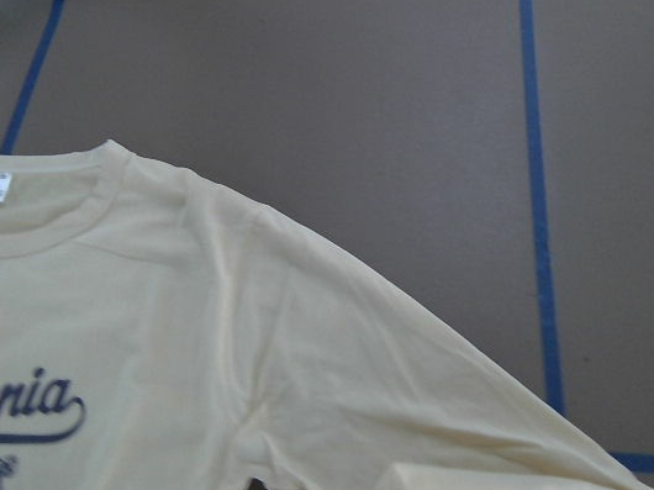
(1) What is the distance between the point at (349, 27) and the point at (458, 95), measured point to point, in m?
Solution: 0.109 m
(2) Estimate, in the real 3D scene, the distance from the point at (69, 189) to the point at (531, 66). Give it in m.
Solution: 0.362 m
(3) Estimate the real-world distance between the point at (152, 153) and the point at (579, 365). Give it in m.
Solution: 0.329 m
